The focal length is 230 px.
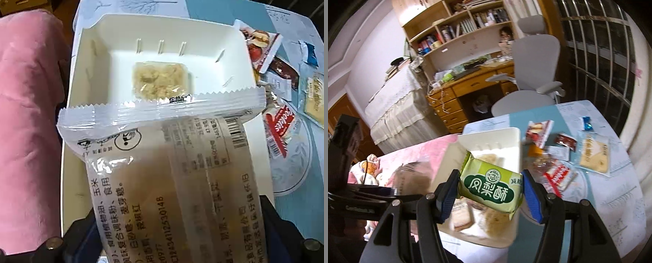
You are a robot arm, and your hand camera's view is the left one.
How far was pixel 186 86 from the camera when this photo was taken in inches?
13.56

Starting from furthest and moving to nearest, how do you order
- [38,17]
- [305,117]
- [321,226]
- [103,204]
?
[38,17] > [305,117] > [321,226] > [103,204]

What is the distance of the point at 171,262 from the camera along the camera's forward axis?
79 millimetres

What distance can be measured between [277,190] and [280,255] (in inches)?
12.41

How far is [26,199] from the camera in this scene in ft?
1.28

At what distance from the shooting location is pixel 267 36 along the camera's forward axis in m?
0.35

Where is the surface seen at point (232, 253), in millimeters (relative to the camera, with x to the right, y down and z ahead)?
(28, 49, 79)

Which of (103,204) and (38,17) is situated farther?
(38,17)

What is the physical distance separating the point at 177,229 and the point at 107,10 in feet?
1.47

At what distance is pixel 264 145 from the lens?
0.861 feet

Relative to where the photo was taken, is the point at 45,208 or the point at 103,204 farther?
the point at 45,208

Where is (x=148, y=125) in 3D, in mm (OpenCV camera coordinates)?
(-5, -3, 90)

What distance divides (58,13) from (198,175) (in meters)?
1.47

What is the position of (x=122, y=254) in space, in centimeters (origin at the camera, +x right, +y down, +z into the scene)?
(-1.7, 4.9, 8.0)

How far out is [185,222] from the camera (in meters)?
0.08

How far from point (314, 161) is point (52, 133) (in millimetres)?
589

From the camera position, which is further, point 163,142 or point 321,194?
point 321,194

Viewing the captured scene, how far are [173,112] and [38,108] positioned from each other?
488mm

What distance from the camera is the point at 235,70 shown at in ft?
1.11

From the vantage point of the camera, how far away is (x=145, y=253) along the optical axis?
7.9cm

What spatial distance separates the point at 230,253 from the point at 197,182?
0.110 feet

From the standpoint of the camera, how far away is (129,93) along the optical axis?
13.80 inches

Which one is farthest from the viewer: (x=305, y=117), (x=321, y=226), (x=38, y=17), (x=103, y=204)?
(x=38, y=17)
